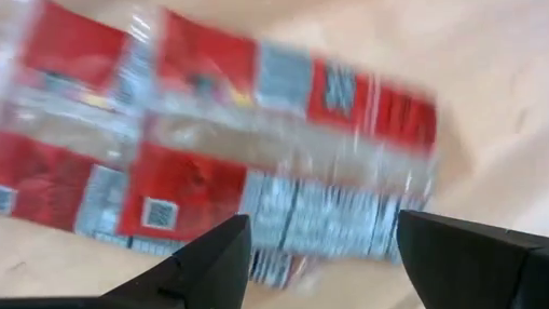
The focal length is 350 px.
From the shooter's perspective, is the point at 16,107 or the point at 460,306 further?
the point at 16,107

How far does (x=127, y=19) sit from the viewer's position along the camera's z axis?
0.187 metres

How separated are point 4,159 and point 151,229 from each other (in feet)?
0.247

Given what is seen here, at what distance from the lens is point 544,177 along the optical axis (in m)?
0.252

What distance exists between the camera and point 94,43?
18.2 cm

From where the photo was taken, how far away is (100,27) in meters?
0.184

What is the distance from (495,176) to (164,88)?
227mm

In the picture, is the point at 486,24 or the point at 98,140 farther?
the point at 486,24

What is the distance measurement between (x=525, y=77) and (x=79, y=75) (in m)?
0.297

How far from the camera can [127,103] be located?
0.604ft

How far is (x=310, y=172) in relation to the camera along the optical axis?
186 mm

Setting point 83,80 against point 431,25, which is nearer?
point 83,80

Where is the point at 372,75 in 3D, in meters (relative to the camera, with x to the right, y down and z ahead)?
(0.062, -0.050, 0.221)

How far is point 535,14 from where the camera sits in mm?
262

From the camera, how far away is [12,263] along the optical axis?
0.170 m

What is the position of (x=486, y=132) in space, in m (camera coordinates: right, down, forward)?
(0.151, -0.016, 0.241)

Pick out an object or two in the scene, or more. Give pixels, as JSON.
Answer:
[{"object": "popcorn bags", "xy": [202, 155]}]

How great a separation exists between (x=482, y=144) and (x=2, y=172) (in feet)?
0.931
